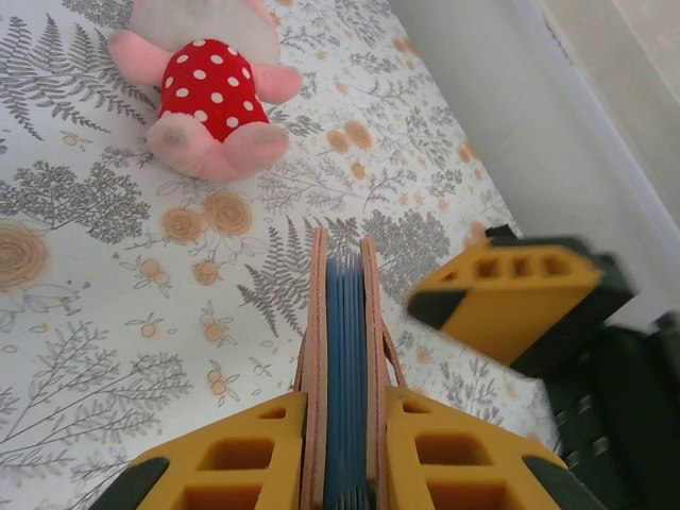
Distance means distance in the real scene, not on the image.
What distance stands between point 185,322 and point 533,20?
68.9 cm

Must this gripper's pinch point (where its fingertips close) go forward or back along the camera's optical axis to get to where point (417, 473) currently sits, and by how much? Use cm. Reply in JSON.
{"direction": "back", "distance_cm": 3.5}

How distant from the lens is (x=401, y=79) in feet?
1.992

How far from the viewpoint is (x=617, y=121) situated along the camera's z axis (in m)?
0.614

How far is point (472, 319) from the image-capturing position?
156 mm

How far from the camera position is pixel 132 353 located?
25.3cm

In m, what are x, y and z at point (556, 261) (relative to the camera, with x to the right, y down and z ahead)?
(0.081, 0.002, 0.153)

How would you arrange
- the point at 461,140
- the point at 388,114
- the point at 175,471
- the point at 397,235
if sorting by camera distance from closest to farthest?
1. the point at 175,471
2. the point at 397,235
3. the point at 388,114
4. the point at 461,140

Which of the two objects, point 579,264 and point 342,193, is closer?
point 579,264

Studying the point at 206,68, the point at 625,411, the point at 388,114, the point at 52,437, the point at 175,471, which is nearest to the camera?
the point at 175,471

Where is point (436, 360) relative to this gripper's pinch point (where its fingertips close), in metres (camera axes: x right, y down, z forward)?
(0.098, 0.070, 0.322)

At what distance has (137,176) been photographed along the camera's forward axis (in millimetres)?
300

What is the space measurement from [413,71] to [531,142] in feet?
0.773

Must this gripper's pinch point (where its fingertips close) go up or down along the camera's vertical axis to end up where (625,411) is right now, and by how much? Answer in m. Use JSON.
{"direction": "down", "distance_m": 0.020}

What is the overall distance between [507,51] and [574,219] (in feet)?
0.979

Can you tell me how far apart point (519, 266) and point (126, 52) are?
29.2 cm

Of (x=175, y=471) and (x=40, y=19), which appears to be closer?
(x=175, y=471)

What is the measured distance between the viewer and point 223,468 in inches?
2.83

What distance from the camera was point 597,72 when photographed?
61.4cm

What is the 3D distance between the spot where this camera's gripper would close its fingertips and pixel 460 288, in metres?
0.070

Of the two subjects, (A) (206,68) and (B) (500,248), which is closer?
(B) (500,248)

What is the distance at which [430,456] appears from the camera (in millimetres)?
72

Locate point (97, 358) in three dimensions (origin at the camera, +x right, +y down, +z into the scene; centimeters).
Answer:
(-13.8, 6.0, 24.1)

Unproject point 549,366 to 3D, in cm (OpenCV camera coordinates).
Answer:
(9.1, 4.7, 17.7)

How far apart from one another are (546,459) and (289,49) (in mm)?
494

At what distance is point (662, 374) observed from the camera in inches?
5.72

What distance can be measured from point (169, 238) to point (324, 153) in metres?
0.199
